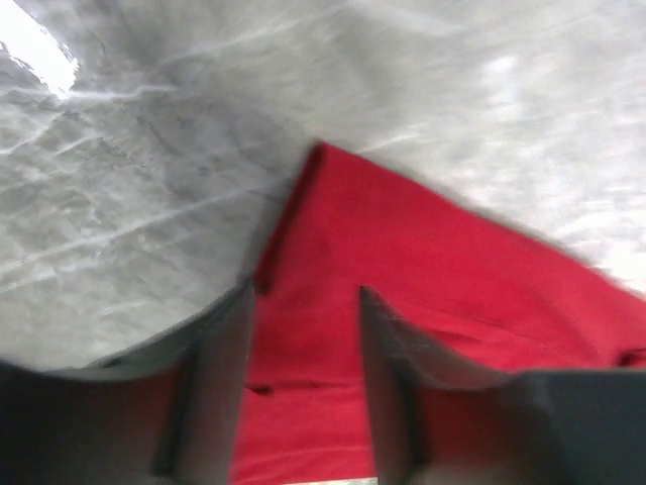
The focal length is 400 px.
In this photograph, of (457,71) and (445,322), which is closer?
(457,71)

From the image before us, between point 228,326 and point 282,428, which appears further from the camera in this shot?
point 282,428

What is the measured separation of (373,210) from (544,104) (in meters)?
0.093

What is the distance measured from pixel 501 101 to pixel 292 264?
0.378 feet

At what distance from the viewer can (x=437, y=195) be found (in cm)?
18.7

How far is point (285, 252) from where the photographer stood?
17.3 centimetres

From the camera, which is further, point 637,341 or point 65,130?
point 637,341

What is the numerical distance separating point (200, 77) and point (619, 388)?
129mm

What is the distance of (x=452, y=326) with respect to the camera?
0.247 meters

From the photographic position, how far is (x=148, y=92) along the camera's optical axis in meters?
0.121

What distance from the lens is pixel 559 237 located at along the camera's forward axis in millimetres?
248

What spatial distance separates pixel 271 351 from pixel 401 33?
15.5 centimetres

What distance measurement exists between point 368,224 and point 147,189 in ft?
0.304

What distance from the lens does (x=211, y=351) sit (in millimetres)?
91

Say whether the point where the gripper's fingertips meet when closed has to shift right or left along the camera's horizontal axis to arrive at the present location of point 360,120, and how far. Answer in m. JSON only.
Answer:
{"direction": "right", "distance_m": 0.021}

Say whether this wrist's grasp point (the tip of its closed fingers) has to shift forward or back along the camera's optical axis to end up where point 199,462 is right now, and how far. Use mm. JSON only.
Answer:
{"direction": "back", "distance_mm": 65}

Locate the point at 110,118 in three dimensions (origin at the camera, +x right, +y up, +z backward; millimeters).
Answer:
(-66, 39, -122)

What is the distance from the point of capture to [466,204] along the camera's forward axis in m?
0.200

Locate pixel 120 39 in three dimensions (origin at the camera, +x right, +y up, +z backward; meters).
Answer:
(-0.057, 0.058, -0.111)

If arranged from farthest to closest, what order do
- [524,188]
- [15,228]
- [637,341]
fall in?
1. [637,341]
2. [524,188]
3. [15,228]

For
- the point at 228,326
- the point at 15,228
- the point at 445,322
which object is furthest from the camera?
the point at 445,322

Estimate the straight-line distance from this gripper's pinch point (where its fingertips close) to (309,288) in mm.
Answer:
38

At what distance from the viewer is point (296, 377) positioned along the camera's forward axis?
0.717 ft

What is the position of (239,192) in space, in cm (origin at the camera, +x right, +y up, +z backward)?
(-3.2, 2.0, -15.3)

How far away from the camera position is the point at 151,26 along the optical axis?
11.2 cm

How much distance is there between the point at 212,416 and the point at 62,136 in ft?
0.313

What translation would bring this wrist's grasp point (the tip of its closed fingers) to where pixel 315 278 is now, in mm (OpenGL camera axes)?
(3, 2, -36)
